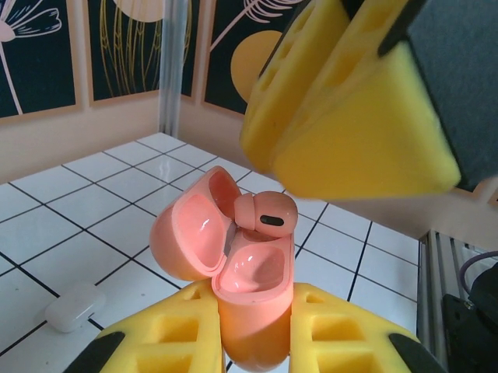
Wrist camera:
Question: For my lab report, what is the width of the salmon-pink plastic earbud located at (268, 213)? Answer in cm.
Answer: 1.4

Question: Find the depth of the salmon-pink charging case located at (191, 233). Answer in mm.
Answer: 87

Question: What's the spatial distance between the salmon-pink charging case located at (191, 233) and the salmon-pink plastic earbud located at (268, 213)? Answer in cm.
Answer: 2.6

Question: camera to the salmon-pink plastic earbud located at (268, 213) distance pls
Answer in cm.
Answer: 9.8

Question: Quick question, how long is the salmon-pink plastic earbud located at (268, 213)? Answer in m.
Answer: 0.020

